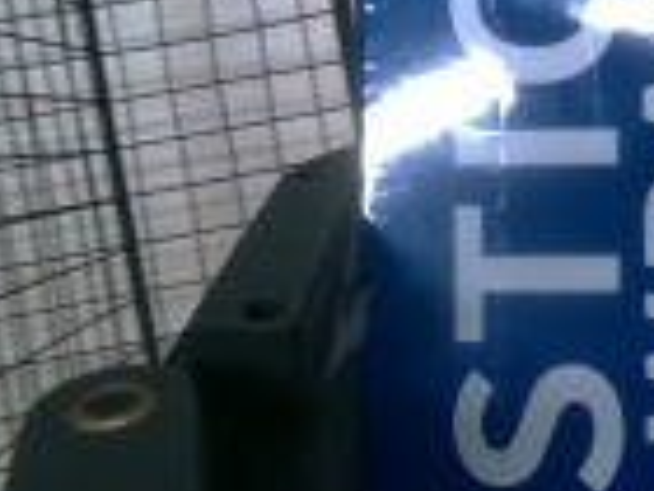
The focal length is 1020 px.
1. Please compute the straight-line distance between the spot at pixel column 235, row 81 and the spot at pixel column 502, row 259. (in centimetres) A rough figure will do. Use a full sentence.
Going straight from the spot at pixel column 235, row 81 to the spot at pixel column 502, row 259 covers 24 centimetres.
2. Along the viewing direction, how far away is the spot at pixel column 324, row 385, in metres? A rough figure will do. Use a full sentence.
Measured from the camera, the spot at pixel column 324, row 385 is 0.08 metres away.
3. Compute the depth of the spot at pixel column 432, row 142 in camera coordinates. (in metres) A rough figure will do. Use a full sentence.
Relative to the camera, the spot at pixel column 432, row 142 sits at a depth of 0.08 metres.
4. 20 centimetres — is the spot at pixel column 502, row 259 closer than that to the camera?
Yes
